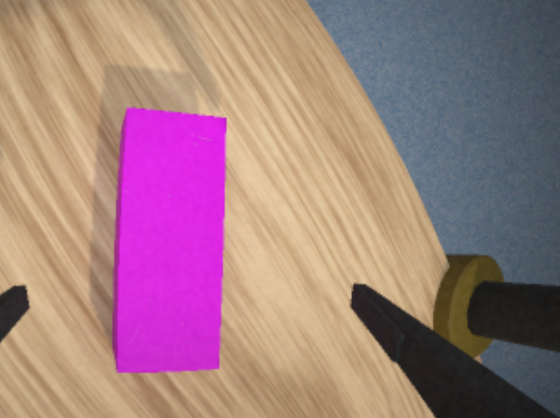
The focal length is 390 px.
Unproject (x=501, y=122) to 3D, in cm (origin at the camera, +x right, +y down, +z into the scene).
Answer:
(114.4, -40.3, 172.7)

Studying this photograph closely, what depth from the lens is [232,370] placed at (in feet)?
0.708

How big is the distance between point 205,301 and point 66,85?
0.450 ft

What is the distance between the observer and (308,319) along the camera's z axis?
241 millimetres

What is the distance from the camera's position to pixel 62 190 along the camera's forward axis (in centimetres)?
17.7

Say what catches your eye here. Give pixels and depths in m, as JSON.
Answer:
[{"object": "block", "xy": [169, 241], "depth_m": 0.165}]

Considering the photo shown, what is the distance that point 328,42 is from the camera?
262 mm

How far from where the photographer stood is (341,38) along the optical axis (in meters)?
1.269

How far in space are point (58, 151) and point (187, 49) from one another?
97mm

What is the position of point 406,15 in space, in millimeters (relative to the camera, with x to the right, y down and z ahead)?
(578, -798, 1458)

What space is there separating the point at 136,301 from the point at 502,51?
234.6 centimetres

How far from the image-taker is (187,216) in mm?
169

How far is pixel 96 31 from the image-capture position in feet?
0.615

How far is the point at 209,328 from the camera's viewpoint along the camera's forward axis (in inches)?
6.75
